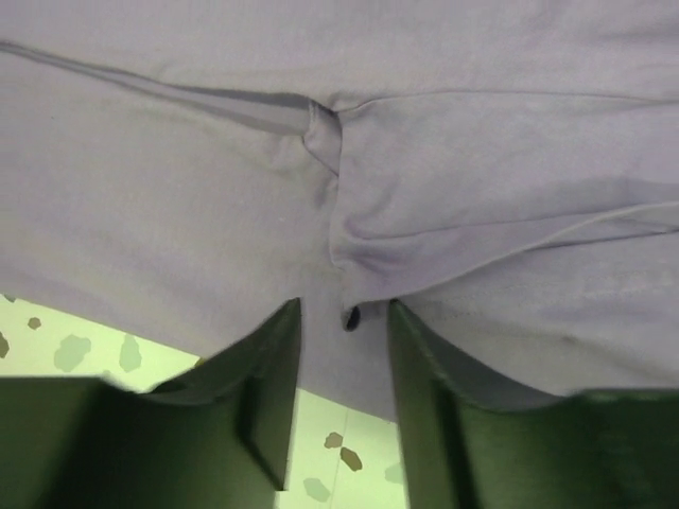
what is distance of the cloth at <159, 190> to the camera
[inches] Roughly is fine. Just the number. 8
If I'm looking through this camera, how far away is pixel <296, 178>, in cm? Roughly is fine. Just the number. 18
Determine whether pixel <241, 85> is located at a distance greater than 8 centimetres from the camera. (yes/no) yes
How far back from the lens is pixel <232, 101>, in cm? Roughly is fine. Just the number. 18
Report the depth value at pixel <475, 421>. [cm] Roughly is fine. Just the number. 5
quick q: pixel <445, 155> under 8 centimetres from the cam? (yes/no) no
